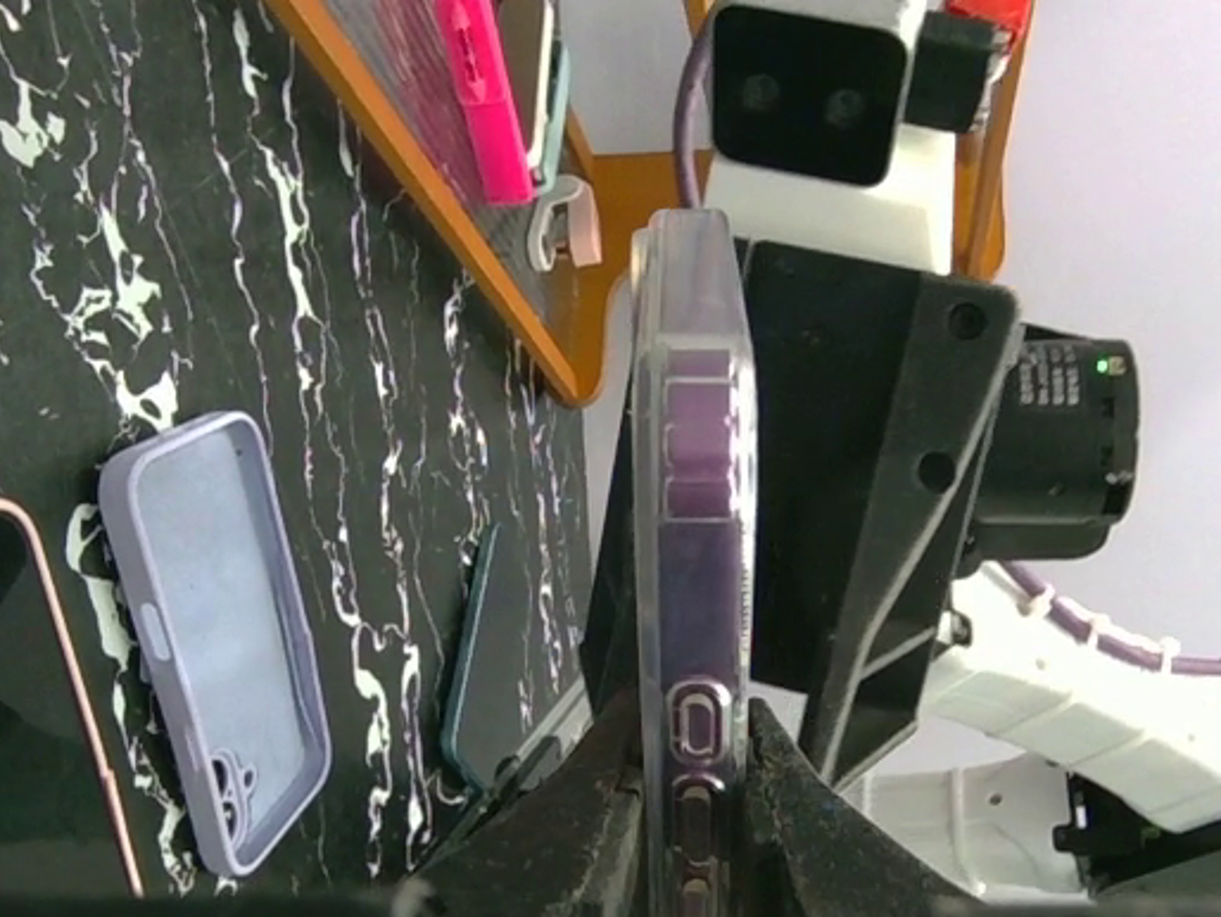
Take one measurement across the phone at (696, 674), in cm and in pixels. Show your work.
True size ≈ 1.0 cm
Edge pixels: (640, 674), (747, 674)
Size in the image = 747 − 640 = 107 px
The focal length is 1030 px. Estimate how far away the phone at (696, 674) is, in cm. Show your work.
Depth = focal length × true size ÷ size in the image = 1030 × 1.0 ÷ 107 = 9.6 cm
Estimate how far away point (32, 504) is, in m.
0.275
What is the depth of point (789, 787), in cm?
10.1
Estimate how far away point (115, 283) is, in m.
0.305
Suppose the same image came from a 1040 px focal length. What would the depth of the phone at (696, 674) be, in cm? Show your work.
Depth = focal length × true size ÷ size in the image = 1040 × 1.0 ÷ 107 = 9.7 cm
